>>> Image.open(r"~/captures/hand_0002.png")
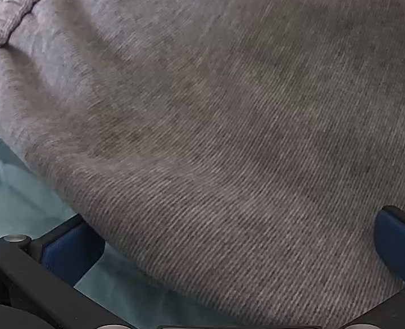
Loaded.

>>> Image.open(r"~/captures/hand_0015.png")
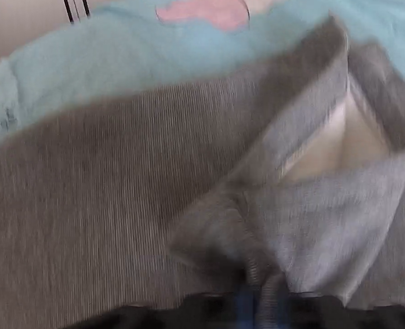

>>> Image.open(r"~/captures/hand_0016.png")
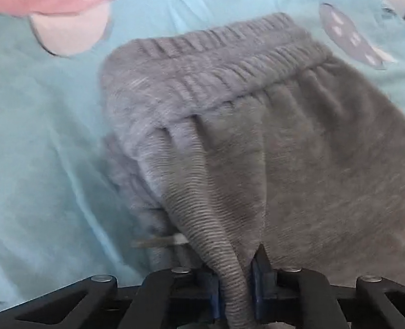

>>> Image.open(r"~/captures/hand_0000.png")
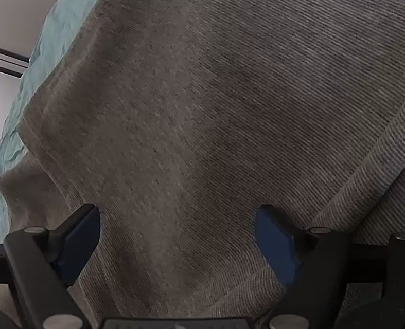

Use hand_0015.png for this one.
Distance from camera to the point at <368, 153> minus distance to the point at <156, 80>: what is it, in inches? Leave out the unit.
-3.4
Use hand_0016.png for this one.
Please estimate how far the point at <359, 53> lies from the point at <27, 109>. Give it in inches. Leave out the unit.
12.1
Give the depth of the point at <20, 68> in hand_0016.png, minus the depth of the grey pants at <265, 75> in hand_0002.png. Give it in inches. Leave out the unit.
1.6
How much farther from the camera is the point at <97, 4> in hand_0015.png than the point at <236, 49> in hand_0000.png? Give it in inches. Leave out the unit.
34.3
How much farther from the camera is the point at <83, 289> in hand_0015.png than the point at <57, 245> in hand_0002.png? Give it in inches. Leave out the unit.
1.1
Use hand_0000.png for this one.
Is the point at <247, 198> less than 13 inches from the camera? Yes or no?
Yes
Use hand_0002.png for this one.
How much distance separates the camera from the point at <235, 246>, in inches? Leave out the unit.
4.9
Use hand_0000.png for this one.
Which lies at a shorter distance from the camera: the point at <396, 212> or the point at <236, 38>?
point at <396, 212>
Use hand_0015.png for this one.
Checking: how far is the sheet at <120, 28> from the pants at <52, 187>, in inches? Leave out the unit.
7.9
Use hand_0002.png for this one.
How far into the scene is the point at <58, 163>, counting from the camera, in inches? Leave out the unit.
5.3
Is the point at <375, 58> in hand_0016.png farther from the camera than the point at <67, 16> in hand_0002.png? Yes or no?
Yes
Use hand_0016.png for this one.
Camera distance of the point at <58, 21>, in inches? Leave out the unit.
9.1
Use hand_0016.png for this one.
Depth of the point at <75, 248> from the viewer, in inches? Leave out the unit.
6.6
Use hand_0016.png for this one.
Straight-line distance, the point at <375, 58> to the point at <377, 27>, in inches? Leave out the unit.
2.8
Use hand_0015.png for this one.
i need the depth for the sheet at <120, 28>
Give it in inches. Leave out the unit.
12.6
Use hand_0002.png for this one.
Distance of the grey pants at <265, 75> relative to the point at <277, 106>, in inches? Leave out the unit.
0.6
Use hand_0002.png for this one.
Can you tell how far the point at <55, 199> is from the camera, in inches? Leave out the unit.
6.9
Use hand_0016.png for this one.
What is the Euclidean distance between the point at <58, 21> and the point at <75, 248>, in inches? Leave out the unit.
6.3
